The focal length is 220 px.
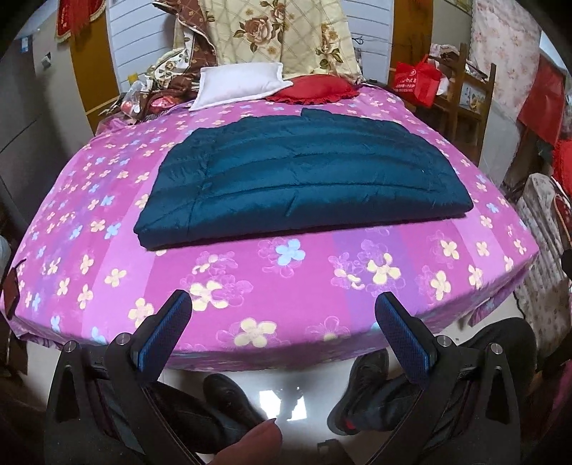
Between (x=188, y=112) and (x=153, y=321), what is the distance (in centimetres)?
91.7

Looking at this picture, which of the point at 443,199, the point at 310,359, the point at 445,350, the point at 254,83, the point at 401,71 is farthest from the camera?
the point at 401,71

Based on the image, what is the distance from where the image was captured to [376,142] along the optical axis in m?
0.314

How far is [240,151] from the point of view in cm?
31.9

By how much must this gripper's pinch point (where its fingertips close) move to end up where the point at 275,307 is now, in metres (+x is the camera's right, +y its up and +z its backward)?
(-0.008, -0.047, -0.104)

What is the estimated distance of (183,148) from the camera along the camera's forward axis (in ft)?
1.195

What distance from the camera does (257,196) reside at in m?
0.265

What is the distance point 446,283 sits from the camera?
23.7 cm

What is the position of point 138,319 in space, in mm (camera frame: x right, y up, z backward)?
(-183, -108, -219)

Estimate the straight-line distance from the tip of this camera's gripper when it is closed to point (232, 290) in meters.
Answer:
0.136

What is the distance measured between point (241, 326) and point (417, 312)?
0.209 metres

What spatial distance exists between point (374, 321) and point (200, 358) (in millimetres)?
201

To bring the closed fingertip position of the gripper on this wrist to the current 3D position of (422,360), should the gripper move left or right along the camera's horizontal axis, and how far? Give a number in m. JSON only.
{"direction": "right", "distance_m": 0.052}

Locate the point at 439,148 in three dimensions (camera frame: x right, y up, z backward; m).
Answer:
(0.476, 0.259, -0.510)

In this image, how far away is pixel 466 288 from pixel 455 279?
2.5cm

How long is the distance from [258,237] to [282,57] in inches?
45.37

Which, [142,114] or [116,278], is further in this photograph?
[142,114]

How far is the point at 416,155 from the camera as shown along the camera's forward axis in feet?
1.067

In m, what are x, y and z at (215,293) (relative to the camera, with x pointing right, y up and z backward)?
(-0.081, -0.071, -0.246)

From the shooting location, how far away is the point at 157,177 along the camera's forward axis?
1.001 ft

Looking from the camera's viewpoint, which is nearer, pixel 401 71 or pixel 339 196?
pixel 339 196

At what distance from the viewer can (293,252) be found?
28.2 cm

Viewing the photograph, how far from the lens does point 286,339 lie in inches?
8.28

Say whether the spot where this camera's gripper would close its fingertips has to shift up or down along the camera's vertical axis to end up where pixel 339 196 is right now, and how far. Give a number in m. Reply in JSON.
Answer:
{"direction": "up", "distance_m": 0.081}

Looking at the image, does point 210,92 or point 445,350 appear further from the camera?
point 210,92

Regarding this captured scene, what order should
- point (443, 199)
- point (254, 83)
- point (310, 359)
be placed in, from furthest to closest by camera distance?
1. point (254, 83)
2. point (443, 199)
3. point (310, 359)

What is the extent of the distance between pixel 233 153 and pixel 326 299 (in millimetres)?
249
